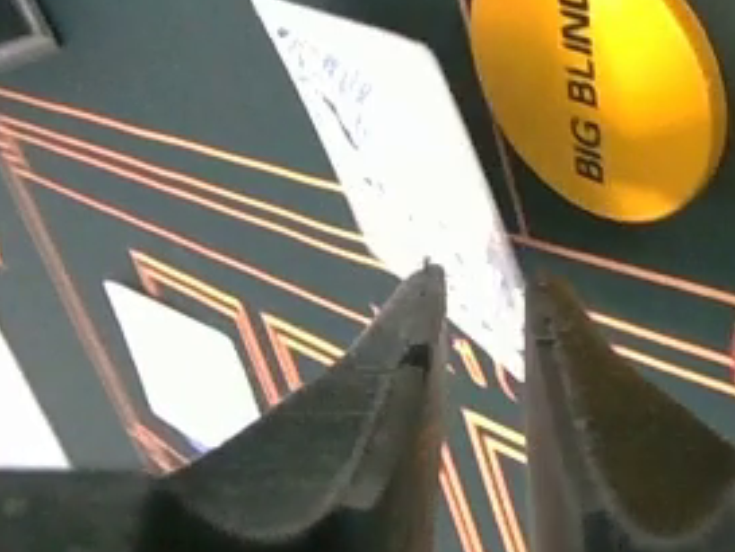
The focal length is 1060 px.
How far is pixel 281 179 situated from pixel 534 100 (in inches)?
4.34

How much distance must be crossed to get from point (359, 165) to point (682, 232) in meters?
0.073

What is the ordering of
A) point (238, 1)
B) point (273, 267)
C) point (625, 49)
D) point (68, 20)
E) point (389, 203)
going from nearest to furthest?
1. point (625, 49)
2. point (389, 203)
3. point (238, 1)
4. point (273, 267)
5. point (68, 20)

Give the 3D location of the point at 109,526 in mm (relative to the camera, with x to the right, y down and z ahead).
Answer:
(-8, 8, 35)

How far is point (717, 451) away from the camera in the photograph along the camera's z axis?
85 millimetres

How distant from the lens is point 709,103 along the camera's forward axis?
0.139 metres

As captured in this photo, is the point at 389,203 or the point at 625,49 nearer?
the point at 625,49

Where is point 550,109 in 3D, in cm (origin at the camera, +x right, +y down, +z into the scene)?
(2.9, -2.7, 16.6)

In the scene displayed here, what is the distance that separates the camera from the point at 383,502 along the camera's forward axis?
0.246ft

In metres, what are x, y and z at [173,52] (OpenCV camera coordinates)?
(-0.050, -0.059, 0.278)

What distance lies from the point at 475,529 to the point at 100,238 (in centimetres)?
20.5

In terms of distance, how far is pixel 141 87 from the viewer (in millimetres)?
309

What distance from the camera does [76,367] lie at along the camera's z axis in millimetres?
583

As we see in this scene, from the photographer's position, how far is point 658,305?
175 millimetres

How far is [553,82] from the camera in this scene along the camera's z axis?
163 millimetres

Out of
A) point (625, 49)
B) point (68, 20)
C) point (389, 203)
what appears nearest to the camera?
point (625, 49)

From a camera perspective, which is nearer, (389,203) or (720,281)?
(720,281)

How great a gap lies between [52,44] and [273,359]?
12.2 centimetres

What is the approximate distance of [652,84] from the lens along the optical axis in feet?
0.478

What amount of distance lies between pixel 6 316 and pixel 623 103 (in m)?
0.579

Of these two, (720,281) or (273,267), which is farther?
(273,267)

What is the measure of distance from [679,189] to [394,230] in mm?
76

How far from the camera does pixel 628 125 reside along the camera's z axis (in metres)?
0.154
